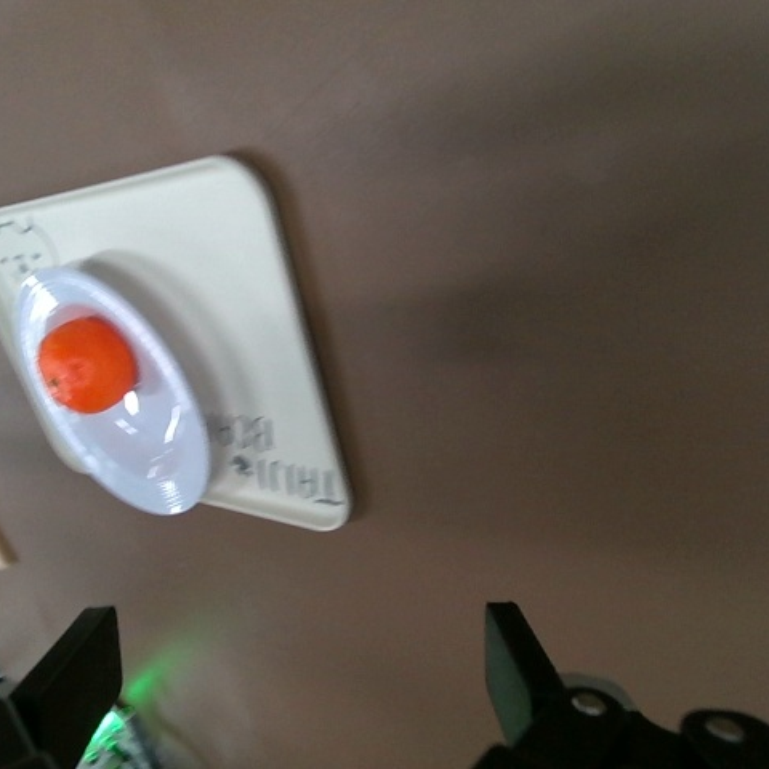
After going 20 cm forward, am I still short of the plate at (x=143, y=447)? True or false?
True.

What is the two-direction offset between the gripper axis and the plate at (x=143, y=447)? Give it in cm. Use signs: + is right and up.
-16.9, -4.2

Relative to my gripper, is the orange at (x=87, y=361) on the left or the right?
left

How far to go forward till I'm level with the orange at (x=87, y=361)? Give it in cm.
30.2

